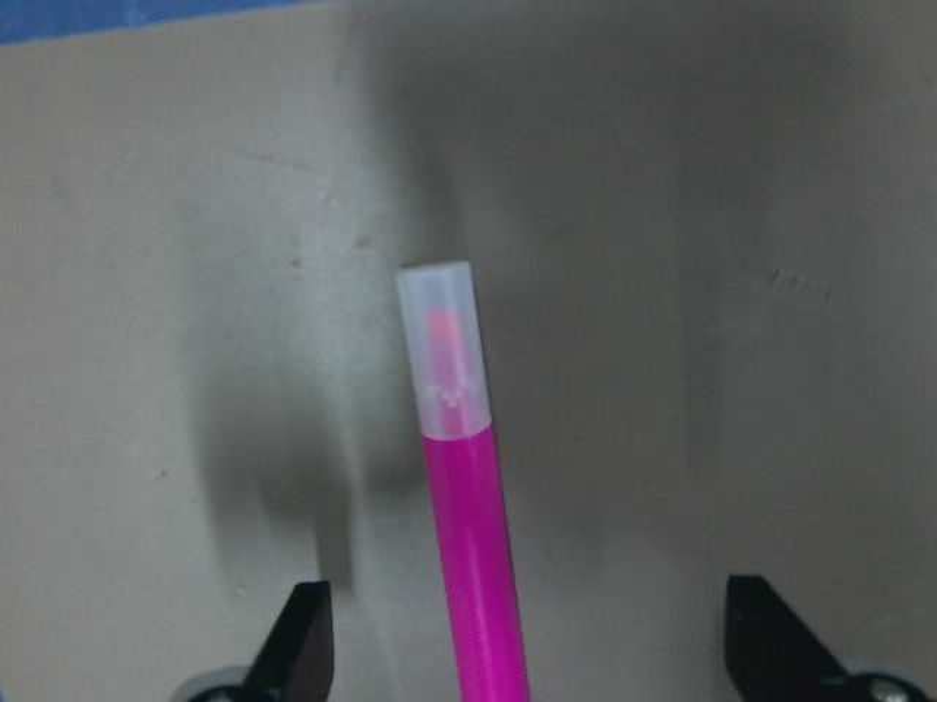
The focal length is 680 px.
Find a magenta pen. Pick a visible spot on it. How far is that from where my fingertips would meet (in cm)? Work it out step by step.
Where the fingertips would meet: pixel (525, 597), depth ≈ 16.0 cm
Magenta pen: pixel (437, 293), depth ≈ 13.9 cm
Forward = object depth - fingertip depth = 13.9 - 16.0 = -2.1 cm
Right of the fingertips ≈ -2.0 cm
Down from the fingertips ≈ -7.0 cm
Total distance = √(forward² + right² + down²) = √((-2.1)² + (-2.0)² + (-7.0)²) = 7.6 cm
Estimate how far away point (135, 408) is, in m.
0.15
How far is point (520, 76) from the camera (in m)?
0.14
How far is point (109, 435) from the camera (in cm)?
15.1
